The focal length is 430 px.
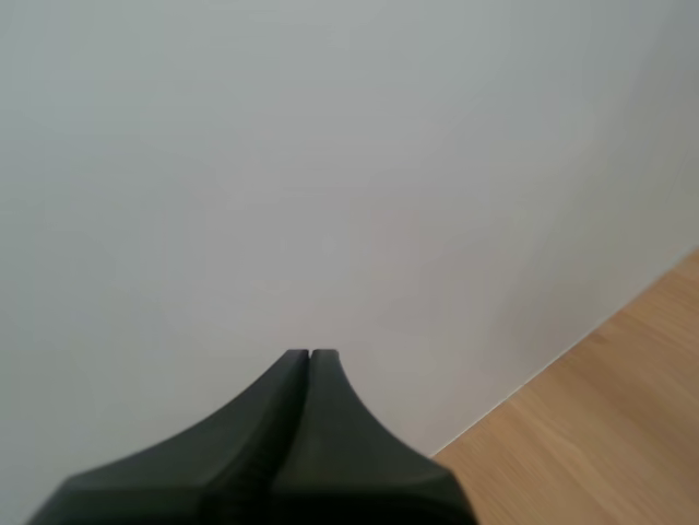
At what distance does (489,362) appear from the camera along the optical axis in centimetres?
46.0

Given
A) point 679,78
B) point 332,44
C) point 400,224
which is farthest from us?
point 679,78

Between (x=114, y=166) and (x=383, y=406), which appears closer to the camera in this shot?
(x=114, y=166)

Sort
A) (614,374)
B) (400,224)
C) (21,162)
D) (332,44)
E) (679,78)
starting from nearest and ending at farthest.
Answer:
1. (21,162)
2. (332,44)
3. (400,224)
4. (679,78)
5. (614,374)

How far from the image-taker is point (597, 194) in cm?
39.0

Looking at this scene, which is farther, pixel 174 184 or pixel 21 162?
pixel 174 184

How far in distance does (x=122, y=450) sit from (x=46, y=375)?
3.35 inches

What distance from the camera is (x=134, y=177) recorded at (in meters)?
0.205

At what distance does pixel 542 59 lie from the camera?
278 mm

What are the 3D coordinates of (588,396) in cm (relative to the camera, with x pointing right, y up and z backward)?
(25.7, -15.0, -46.8)

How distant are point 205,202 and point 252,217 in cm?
2.8

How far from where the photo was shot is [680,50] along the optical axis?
0.337 metres

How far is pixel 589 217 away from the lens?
1.325ft

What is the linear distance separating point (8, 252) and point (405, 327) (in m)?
0.269

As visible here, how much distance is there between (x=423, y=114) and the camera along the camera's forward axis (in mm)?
258

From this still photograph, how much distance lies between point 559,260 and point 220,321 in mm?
327

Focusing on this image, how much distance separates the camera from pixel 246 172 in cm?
22.8

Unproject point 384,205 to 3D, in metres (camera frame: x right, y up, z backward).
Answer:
(0.018, 0.037, -0.281)

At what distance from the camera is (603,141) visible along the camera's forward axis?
0.353 m

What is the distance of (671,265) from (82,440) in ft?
2.063

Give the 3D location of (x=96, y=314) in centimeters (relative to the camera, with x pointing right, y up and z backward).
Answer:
(-14.2, -2.9, -23.0)

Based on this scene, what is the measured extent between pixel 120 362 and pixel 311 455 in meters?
0.235

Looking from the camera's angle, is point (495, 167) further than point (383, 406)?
No
